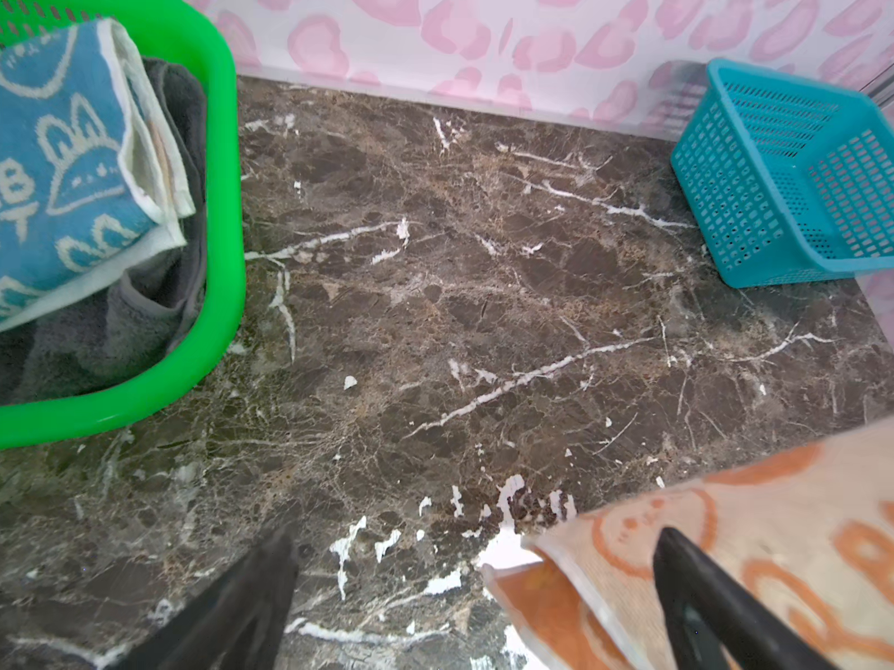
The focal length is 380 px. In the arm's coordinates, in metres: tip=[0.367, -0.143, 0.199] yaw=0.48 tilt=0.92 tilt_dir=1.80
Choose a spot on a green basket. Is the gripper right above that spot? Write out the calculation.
Green basket: pixel (227, 231)
Where the gripper would land: (382, 526)
Gap right in the picture ≈ -0.102 m
Gap up in the picture ≈ 0.137 m
Picture right, in the arm's axes = (cos(yaw), sin(yaw)) = (cos(0.48), sin(0.48)) = (0.887, 0.462)
Picture up, in the arm's axes = (-sin(yaw), cos(yaw)) = (-0.462, 0.887)
Move = gap right * picture right + gap up * picture up = -0.102 * (0.887, 0.462) + 0.137 * (-0.462, 0.887) = (-0.154, 0.074) m
Goal = tip + move = (0.367, -0.143) + (-0.154, 0.074) = (0.213, -0.069) m
Distance to move = sqrt((-0.154)^2 + 0.074^2) = 0.171 m
Lined up (within 0.02 m)? 0.171 >= 0.02, so no
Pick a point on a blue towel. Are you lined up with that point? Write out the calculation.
Blue towel: pixel (36, 174)
Where the gripper would land: (382, 526)
Gap right in the picture ≈ -0.207 m
Gap up in the picture ≈ 0.168 m
Picture right, in the arm's axes = (cos(yaw), sin(yaw)) = (cos(0.48), sin(0.48)) = (0.887, 0.462)
Picture up, in the arm's axes = (-sin(yaw), cos(yaw)) = (-0.462, 0.887)
Move = gap right * picture right + gap up * picture up = -0.207 * (0.887, 0.462) + 0.168 * (-0.462, 0.887) = (-0.261, 0.053) m
Goal = tip + move = (0.367, -0.143) + (-0.261, 0.053) = (0.106, -0.090) m
Distance to move = sqrt((-0.261)^2 + 0.053^2) = 0.266 m
Lined up (within 0.02 m)? 0.266 >= 0.02, so no
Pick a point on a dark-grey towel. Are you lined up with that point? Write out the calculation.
Dark-grey towel: pixel (140, 312)
Where the gripper would land: (382, 526)
Gap right in the picture ≈ -0.134 m
Gap up in the picture ≈ 0.095 m
Picture right, in the arm's axes = (cos(yaw), sin(yaw)) = (cos(0.48), sin(0.48)) = (0.887, 0.462)
Picture up, in the arm's axes = (-sin(yaw), cos(yaw)) = (-0.462, 0.887)
Move = gap right * picture right + gap up * picture up = -0.134 * (0.887, 0.462) + 0.095 * (-0.462, 0.887) = (-0.163, 0.022) m
Goal = tip + move = (0.367, -0.143) + (-0.163, 0.022) = (0.204, -0.121) m
Distance to move = sqrt((-0.163)^2 + 0.022^2) = 0.164 m
Lined up (within 0.02 m)? 0.164 >= 0.02, so no
